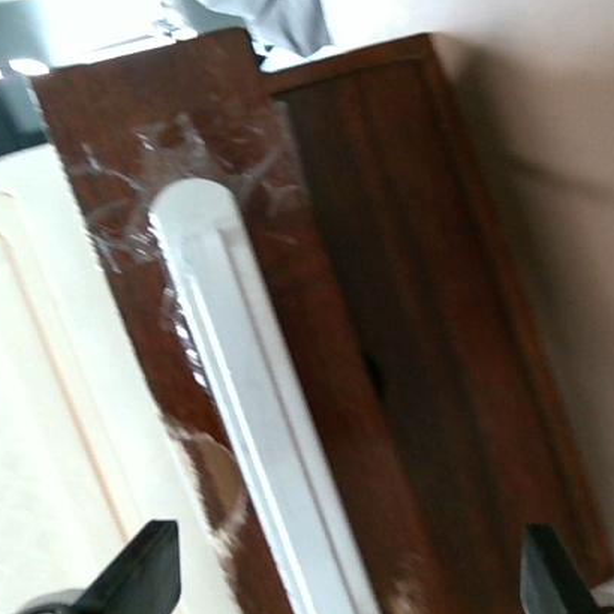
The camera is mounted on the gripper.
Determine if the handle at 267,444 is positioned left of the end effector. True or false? true
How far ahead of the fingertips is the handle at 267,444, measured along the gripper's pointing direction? 4.6cm
